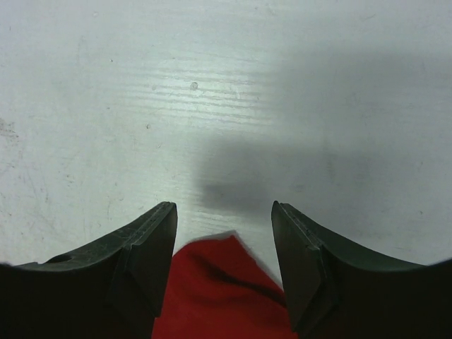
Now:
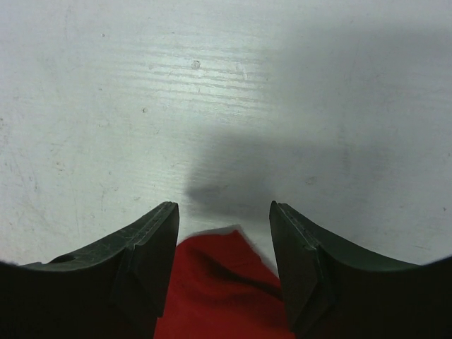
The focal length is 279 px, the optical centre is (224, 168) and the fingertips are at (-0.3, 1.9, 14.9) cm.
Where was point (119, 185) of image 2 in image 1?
[124, 195]
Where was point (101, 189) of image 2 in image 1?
[107, 199]
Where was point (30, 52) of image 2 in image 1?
[45, 76]
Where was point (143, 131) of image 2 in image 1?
[147, 145]
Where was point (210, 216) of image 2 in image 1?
[208, 223]
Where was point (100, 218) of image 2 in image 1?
[106, 226]
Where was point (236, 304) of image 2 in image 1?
[234, 306]
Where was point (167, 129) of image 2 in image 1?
[168, 143]
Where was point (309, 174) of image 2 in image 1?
[298, 182]
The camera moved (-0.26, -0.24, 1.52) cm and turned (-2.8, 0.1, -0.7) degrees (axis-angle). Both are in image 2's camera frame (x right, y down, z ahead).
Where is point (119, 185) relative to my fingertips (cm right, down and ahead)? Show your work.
In image 1: (124, 195)
Lens distortion: small
Without the rotation = (124, 195) rotated by (2.8, -0.1, 0.7) degrees = (124, 180)
Shift in x = 124 - 119 = 5 px, too small to triangulate
Estimated depth ~ 17.3 cm
Right of the camera = (x - centre x) * depth / focal length = (119 - 224) * 17.3 / 279 = -6.5 cm
Down from the camera = (y - centre y) * depth / focal length = (185 - 168) * 17.3 / 279 = 1.1 cm
Offset = (right, down, depth) - fingertips = (-6.5, 1.1, 17.3) - (-0.3, 1.9, 14.9) = (-6.2, -0.8, 2.4) cm
Between the fingers? no
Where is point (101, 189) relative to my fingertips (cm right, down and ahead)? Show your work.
In image 1: (107, 199)
Lens distortion: small
Without the rotation = (107, 199) rotated by (2.8, -0.1, 0.7) degrees = (107, 184)
Shift in x = 107 - 101 = 6 px, too small to triangulate
Estimated depth ~ 17.6 cm
Right of the camera = (x - centre x) * depth / focal length = (101 - 224) * 17.6 / 279 = -7.8 cm
Down from the camera = (y - centre y) * depth / focal length = (189 - 168) * 17.6 / 279 = 1.3 cm
Offset = (right, down, depth) - fingertips = (-7.8, 1.3, 17.6) - (-0.3, 1.9, 14.9) = (-7.5, -0.6, 2.7) cm
Between the fingers? no
